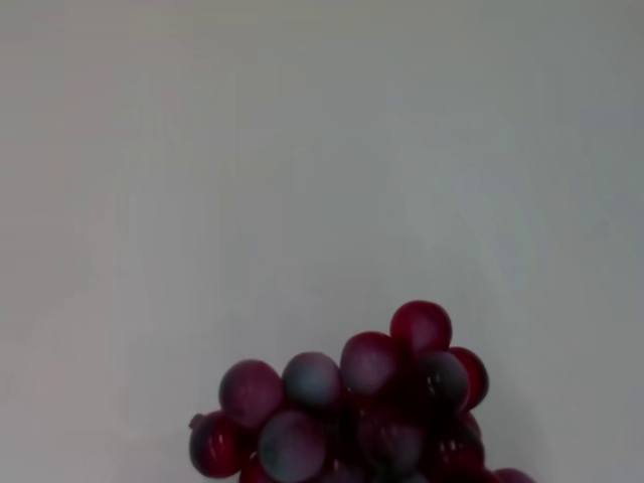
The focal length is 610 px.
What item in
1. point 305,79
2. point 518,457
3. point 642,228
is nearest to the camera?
point 518,457

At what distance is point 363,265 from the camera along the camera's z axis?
0.265m

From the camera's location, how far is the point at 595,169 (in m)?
0.293

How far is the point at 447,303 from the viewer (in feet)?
0.835

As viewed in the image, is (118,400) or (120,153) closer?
(118,400)

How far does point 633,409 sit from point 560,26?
0.721 ft

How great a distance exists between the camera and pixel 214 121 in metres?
0.312

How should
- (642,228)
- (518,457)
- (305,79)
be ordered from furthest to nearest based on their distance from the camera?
(305,79) > (642,228) > (518,457)

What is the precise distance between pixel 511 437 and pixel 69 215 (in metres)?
0.209

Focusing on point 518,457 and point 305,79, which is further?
point 305,79

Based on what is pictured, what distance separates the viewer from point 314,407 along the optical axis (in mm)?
144

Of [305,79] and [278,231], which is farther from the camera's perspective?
[305,79]

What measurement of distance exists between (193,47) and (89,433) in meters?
0.214

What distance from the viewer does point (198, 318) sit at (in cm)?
25.1

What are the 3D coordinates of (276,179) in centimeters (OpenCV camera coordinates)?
(-1.9, -3.1, 29.1)

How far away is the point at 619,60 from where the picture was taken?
333mm

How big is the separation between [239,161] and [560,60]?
182 mm

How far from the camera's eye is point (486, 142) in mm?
303

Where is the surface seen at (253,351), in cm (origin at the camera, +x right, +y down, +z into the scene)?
(-2.5, 4.3, 24.3)

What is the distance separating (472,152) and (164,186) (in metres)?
0.149

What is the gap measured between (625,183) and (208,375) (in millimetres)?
208

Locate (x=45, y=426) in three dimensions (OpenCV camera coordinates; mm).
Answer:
(-99, 67, 228)

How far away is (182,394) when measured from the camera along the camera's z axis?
23.4 cm
